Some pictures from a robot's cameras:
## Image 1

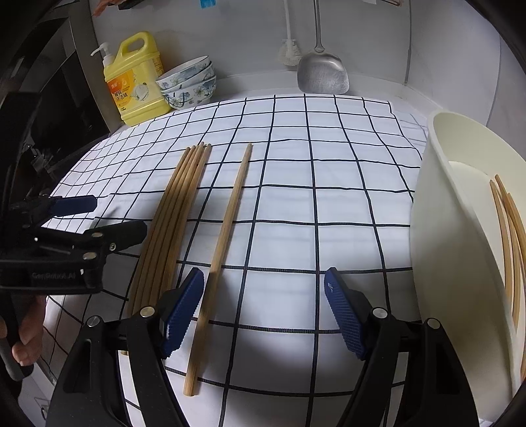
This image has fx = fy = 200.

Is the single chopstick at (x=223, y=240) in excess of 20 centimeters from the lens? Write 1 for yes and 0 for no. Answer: 0
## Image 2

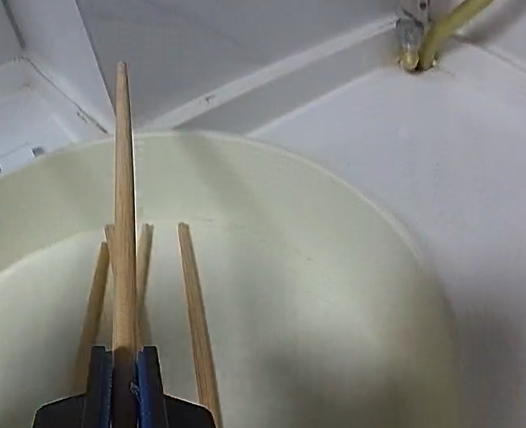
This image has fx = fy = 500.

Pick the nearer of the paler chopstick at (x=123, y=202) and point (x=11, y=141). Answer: paler chopstick at (x=123, y=202)
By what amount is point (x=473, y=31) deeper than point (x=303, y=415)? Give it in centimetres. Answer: 20.0
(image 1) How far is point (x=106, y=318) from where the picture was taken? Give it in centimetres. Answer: 11.2
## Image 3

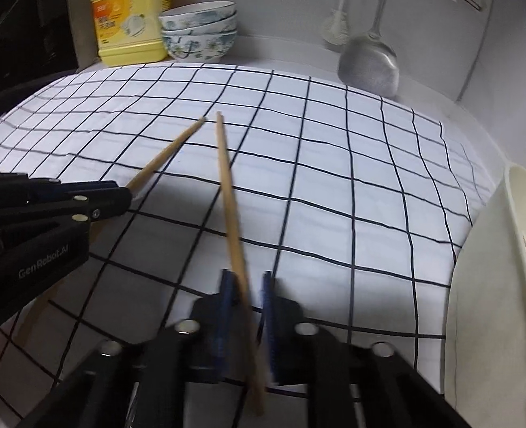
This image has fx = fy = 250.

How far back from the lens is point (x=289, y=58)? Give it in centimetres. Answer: 36.9
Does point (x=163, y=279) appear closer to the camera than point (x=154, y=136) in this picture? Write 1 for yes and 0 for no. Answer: 1
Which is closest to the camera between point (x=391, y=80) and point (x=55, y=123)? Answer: point (x=55, y=123)
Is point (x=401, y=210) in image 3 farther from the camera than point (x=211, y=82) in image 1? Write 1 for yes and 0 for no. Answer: 0
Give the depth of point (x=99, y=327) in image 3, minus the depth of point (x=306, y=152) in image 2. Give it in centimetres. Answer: -27.2
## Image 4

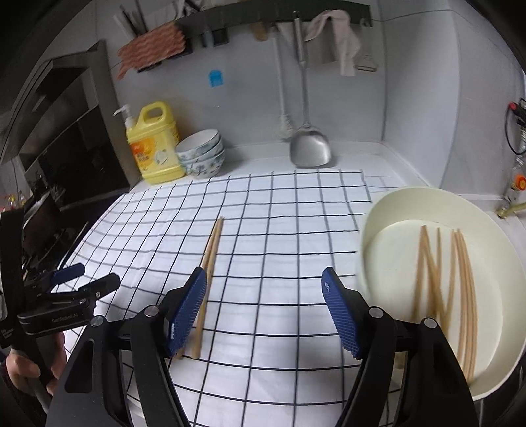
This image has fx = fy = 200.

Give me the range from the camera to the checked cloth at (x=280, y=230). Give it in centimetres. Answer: 31.2
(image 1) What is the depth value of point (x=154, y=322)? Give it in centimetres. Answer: 6.6
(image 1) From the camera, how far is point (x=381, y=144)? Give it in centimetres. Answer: 20.0
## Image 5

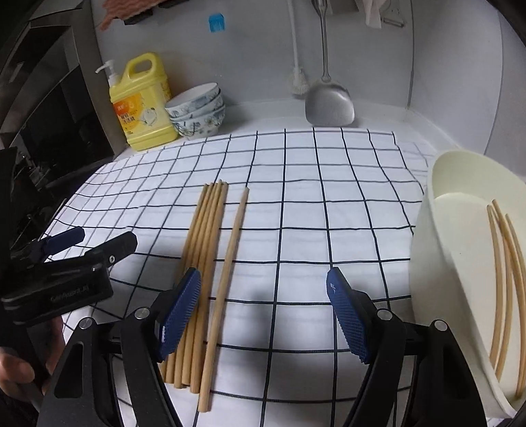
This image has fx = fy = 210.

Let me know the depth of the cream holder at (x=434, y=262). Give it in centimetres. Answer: 9.0
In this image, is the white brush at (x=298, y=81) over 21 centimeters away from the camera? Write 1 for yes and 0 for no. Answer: 1
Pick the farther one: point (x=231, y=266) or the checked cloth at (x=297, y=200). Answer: checked cloth at (x=297, y=200)
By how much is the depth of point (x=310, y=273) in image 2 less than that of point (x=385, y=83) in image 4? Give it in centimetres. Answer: 9.8
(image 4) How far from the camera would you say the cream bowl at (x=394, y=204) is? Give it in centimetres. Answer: 23.5
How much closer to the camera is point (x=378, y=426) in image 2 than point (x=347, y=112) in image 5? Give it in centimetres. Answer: 13.8
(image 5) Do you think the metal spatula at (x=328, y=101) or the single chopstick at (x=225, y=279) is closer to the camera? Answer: single chopstick
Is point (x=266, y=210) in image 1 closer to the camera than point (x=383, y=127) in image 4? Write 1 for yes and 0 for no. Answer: 1
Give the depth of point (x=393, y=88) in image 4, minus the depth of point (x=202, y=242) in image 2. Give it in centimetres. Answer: 6.0
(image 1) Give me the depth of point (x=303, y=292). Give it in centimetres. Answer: 11.7
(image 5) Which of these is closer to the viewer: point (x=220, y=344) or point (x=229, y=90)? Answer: point (x=220, y=344)
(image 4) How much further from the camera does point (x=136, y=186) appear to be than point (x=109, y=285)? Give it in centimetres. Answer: 38.6
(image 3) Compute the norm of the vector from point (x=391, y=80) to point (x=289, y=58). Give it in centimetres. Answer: 17.8
